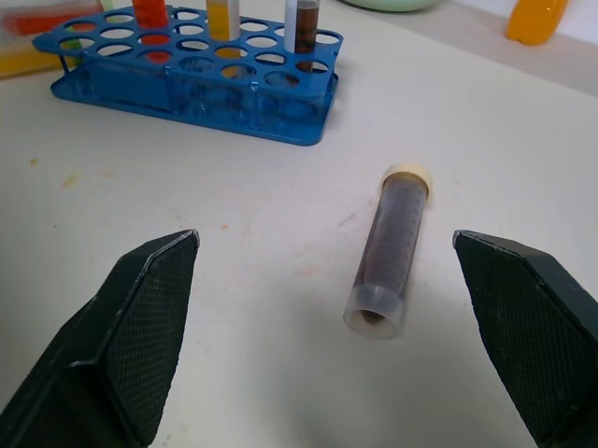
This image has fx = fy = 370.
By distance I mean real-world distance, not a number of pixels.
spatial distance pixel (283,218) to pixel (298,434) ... 13 centimetres.
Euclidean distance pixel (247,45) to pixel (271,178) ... 13 centimetres.
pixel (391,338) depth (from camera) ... 18 centimetres.
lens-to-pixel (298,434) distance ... 15 centimetres.
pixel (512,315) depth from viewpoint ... 7 centimetres.
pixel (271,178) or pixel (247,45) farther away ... Pixel (247,45).
